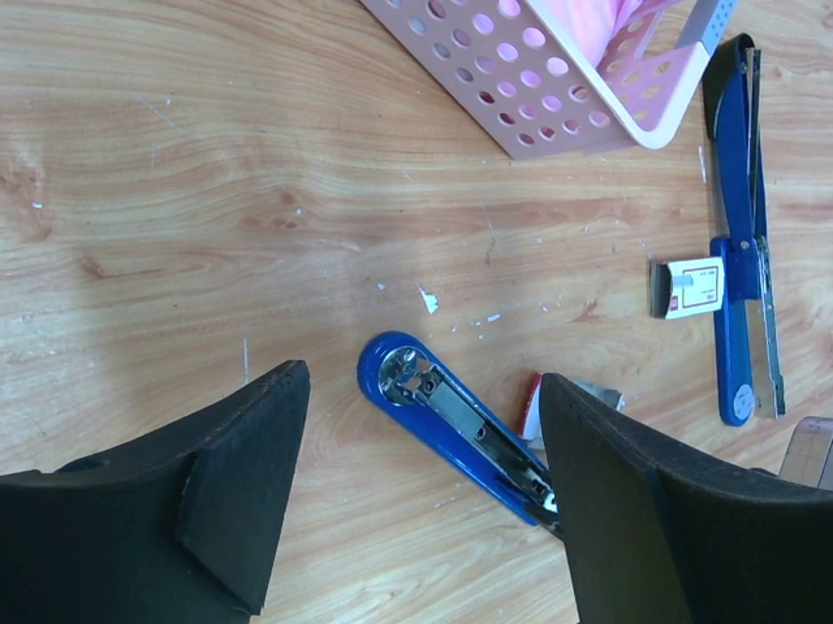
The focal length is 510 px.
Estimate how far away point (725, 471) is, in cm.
7.7
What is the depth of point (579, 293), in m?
0.313
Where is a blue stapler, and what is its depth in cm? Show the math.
Pixel: (750, 382)
Edge pixels: (726, 42), (752, 413)
Apparent size = sqrt((752 - 726)^2 + (413 - 42)^2) = 372 px
True size ≈ 28.1 cm
Depth = focal length * true size / apparent size = 510 * 28.1 / 372 = 38.5 cm
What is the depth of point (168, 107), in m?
0.193
